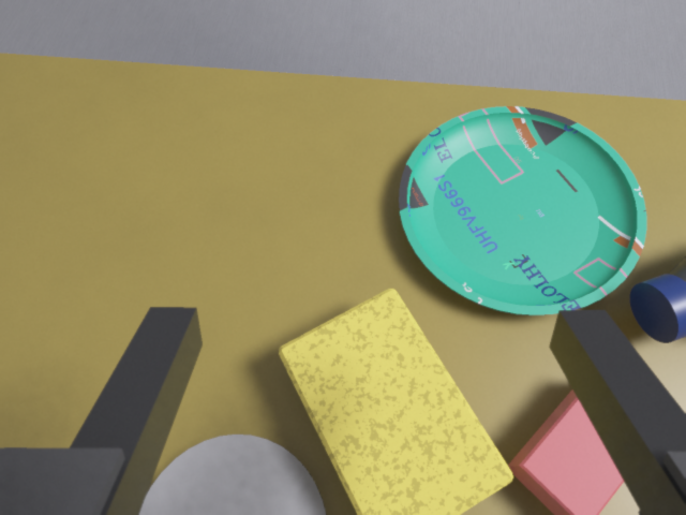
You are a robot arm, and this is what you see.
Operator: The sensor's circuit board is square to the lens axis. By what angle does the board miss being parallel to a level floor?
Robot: 25°
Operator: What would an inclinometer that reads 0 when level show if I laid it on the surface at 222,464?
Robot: 0°
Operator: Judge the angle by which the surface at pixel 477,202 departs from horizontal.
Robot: 0°
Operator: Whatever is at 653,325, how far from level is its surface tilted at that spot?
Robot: 90°
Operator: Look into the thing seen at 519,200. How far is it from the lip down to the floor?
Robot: 1 cm
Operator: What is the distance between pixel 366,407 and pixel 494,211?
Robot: 14 cm
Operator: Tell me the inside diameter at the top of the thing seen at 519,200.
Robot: 12 cm
